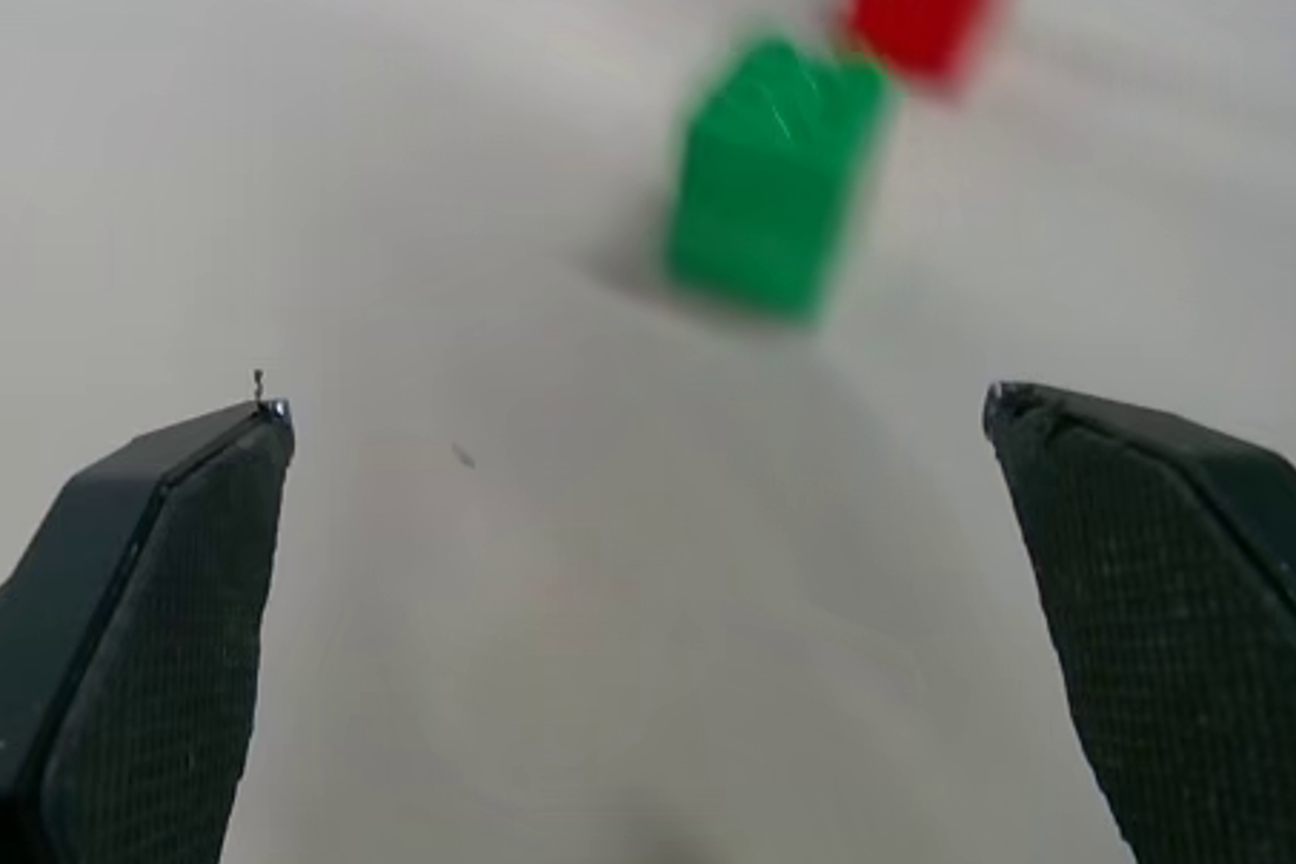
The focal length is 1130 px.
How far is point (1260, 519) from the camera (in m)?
0.069
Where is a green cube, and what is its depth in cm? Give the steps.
Position in the image: (782, 135)
Opposite edges: (733, 294), (808, 54)
Size in pixels = √((808 - 733)² + (294 - 54)²) = 251 px
Real size ≈ 4.6 cm
Distance = focal length · real size / size in pixels = 1130 · 4.6 / 251 = 20.7 cm
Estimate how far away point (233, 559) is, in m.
0.085
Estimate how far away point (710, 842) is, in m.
0.140
